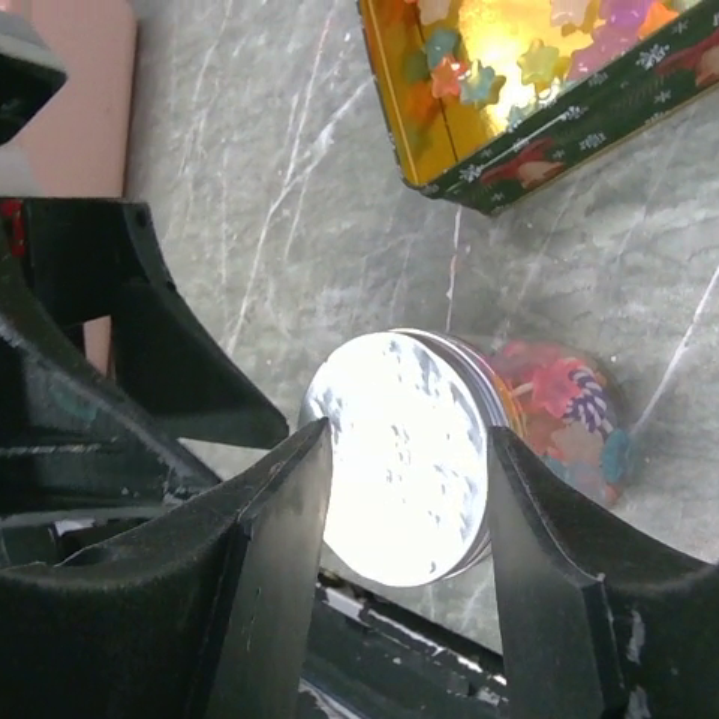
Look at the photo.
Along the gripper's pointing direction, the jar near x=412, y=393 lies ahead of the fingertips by 4.3 centimetres.
